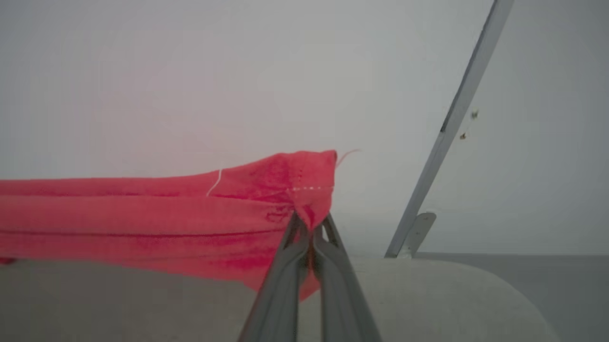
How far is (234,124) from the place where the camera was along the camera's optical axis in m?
0.31

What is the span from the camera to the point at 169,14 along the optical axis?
237mm

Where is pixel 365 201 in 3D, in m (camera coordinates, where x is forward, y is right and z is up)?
(0.414, 0.109, -0.057)

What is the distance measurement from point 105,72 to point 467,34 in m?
0.42

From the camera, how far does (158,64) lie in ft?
0.87

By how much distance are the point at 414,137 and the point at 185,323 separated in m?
0.37

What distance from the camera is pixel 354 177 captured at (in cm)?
37.8

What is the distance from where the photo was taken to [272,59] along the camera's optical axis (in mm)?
269

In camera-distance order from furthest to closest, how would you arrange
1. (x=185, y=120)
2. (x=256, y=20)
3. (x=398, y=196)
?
(x=398, y=196) → (x=185, y=120) → (x=256, y=20)

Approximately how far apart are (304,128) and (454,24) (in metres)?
0.21

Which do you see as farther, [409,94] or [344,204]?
[344,204]

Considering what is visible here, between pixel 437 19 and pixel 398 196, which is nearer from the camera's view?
pixel 437 19

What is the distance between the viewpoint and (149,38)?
249 mm

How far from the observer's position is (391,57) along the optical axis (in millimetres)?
273

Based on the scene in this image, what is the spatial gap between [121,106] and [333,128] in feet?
0.90

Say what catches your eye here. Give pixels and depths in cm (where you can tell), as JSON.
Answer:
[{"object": "garment", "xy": [142, 213]}, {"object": "slanted metal bar", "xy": [452, 123], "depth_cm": 33.0}]

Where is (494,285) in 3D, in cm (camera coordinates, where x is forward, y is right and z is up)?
(31.1, 26.1, -15.9)

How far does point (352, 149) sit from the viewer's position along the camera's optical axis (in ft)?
1.14
